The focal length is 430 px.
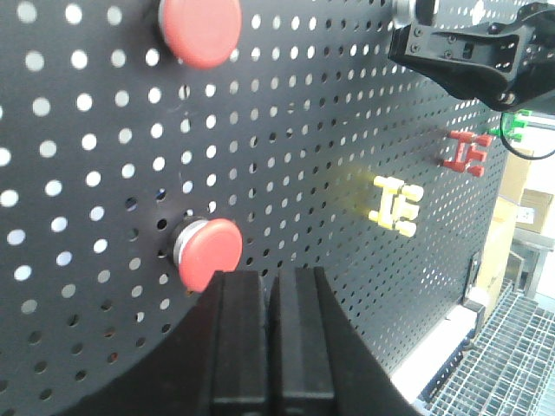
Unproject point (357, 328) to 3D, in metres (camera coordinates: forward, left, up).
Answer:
(0.442, -0.093, -0.143)

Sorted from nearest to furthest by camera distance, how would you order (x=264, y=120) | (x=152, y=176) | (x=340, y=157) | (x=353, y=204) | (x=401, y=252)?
(x=152, y=176), (x=264, y=120), (x=340, y=157), (x=353, y=204), (x=401, y=252)

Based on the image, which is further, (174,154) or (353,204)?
(353,204)

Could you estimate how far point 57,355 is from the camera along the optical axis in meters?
0.195

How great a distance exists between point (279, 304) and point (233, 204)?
0.166 m

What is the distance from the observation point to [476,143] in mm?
469

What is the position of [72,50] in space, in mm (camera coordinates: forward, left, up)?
(166, 76, 54)

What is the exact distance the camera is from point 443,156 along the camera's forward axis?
1.620 ft

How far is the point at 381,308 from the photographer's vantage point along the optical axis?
477mm

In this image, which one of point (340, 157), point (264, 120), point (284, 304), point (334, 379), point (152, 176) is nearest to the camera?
point (334, 379)

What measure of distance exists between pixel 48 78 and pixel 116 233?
74 millimetres

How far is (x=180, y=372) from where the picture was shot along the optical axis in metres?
0.069

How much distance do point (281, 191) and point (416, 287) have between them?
341mm

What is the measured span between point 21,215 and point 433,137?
1.322ft

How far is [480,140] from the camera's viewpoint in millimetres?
461

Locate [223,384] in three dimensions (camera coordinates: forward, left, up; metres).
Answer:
(0.070, 0.007, -0.032)

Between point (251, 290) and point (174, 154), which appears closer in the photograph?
point (251, 290)

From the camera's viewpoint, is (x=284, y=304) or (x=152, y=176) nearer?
(x=284, y=304)

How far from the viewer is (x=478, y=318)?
0.712 meters

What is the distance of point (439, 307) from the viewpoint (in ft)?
2.123

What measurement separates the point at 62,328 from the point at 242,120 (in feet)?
0.447

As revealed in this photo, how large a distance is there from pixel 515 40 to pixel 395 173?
0.513 ft

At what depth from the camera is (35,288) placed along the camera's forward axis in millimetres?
179
